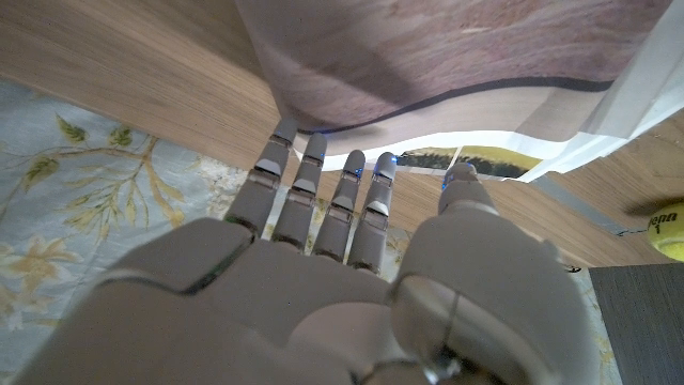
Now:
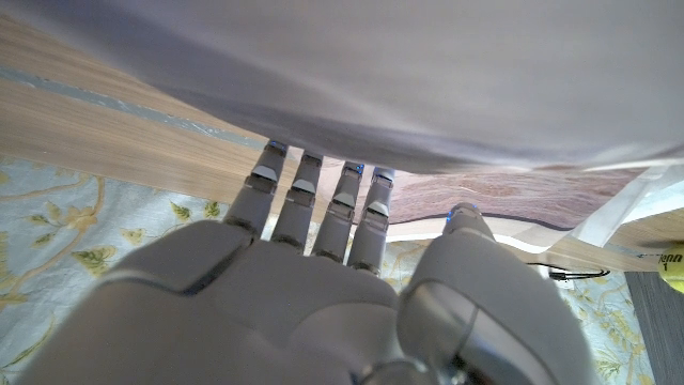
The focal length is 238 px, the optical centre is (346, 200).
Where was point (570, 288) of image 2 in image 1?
hidden
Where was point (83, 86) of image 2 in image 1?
out of view
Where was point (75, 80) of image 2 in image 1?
out of view
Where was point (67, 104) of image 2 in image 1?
out of view
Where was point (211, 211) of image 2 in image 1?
[120, 137]
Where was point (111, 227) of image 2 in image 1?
out of view
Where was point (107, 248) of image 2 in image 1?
out of view
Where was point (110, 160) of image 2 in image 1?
out of view
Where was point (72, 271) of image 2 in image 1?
out of view
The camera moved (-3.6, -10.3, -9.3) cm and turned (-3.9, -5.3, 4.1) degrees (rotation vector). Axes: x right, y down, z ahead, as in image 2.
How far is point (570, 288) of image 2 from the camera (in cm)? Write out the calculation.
Same point in image 1: hidden, so can't triangulate
Estimated depth: about 72.1 cm
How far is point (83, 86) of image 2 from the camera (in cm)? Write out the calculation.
Same point in image 1: out of view, so can't triangulate
Estimated depth: about 18.4 cm
